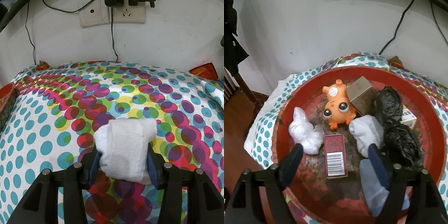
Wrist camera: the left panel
Which one's further back, the cloth near column 34, row 134 or the white sock near column 126, row 148? Format: JSON -> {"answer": "cloth"}
Does the white sock near column 126, row 148 measure wider than 3 centimeters across? Format: JSON -> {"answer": true}
